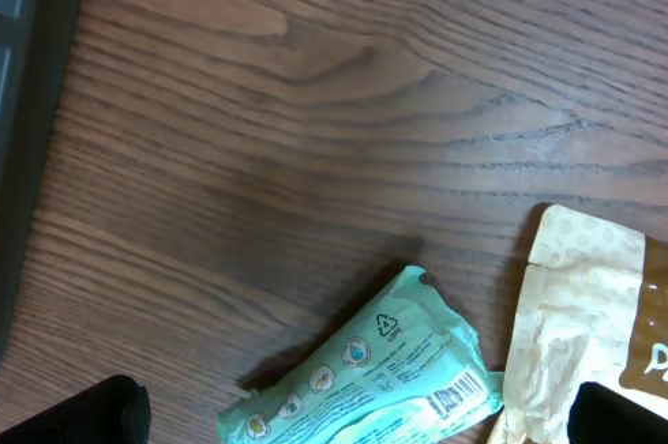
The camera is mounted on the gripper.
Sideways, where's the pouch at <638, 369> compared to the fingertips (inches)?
right: 4.4

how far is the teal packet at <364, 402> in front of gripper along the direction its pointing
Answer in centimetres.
7.6

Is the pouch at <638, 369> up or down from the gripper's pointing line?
down

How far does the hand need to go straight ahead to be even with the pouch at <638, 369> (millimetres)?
62

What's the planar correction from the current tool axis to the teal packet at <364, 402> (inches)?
right: 0.2, down: 3.1

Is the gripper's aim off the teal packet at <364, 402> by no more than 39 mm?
Nope.

